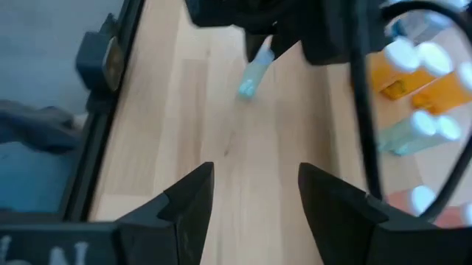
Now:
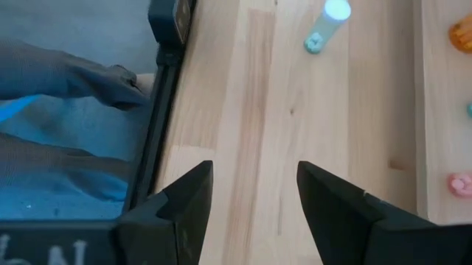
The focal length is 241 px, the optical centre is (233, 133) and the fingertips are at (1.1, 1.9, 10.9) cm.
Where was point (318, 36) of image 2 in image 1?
[251, 82]
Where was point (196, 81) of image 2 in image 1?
[129, 127]
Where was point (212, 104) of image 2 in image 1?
[147, 149]
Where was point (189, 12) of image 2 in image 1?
[122, 60]
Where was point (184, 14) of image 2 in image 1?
[117, 63]
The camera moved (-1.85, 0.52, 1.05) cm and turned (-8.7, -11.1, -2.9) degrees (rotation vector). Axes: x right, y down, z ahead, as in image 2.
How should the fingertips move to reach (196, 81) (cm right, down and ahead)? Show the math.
Same point in image 1: (129, 127)
Lens distortion: small
Corrected for the turn = (129, 127) rotated by (8.7, 11.1, 2.9) degrees = (181, 87)
Shift in x = 181 - 196 = -15 px
Pixels from centre = 181 - 233 = -52 px
Depth = (focal length * move right - pixels from centre * move ahead) / shift = (241 * (-1.85) - (-52) * 1.05) / (-15) = (-445.85 - (-54.6)) / (-15) = -391.25 / (-15) = 26.1 cm
Right of the camera = (x - centre x) * depth / focal length = (196 - 233) * 26.1 / 241 = -4.0 cm
Down from the camera = (y - centre y) * depth / focal length = (81 - 133) * 26.1 / 241 = -5.6 cm
Offset = (right, down, depth) - fingertips = (-4.0, -5.6, 26.1) - (1.1, 1.9, 10.9) = (-5.1, -7.5, 15.2) cm
Is that point where the fingertips would close? no
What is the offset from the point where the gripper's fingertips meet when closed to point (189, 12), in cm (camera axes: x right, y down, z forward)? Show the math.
Same point in image 1: (122, 60)
Lens distortion: small
Corrected for the turn = (122, 60) rotated by (8.7, 11.1, 2.9) degrees = (174, 20)
Shift in x = 174 - 189 = -15 px
Pixels from centre = 174 - 233 = -59 px
Depth = (focal length * move right - pixels from centre * move ahead) / shift = (241 * (-1.85) - (-59) * 1.05) / (-15) = (-445.85 - (-61.95)) / (-15) = -383.9 / (-15) = 25.6 cm
Right of the camera: about -4.8 cm
Down from the camera: about -13.0 cm
Offset = (right, down, depth) - fingertips = (-4.8, -13.0, 25.6) - (1.1, 1.9, 10.9) = (-5.9, -14.9, 14.7) cm
Is that point where the fingertips would close? no
